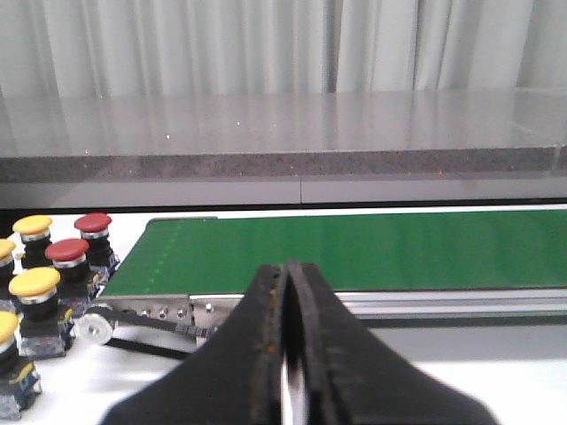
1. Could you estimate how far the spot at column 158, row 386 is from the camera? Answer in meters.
About 0.062 meters.
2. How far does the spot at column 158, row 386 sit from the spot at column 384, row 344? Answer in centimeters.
About 3.8 centimeters.
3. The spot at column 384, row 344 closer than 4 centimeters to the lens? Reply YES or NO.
NO.
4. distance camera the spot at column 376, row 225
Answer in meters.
About 0.460 meters.
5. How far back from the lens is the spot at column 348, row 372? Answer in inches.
About 2.6 inches.
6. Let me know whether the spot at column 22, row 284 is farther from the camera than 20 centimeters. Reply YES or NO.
YES.
